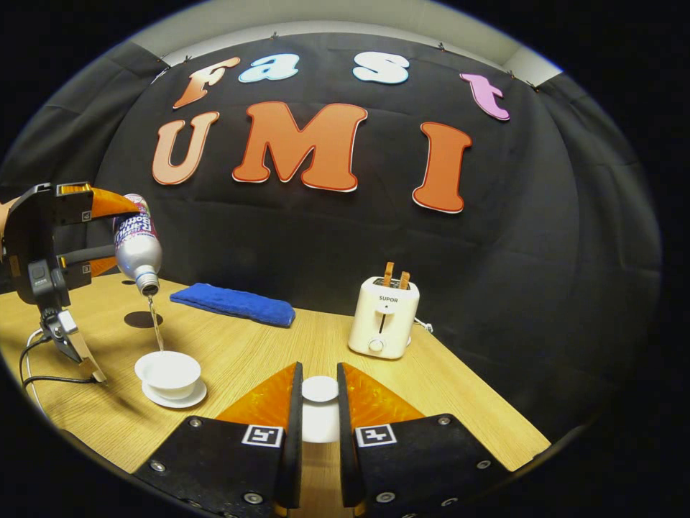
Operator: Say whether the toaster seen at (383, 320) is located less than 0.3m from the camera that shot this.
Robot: No.
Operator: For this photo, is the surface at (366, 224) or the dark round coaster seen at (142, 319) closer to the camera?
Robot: The dark round coaster seen at (142, 319).
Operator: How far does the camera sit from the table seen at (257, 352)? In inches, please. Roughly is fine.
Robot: 15in.
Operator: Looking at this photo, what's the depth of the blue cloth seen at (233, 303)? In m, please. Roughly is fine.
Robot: 0.56m.
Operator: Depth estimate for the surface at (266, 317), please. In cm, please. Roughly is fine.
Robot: 54cm.
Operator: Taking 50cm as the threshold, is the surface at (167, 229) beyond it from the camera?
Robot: Yes.
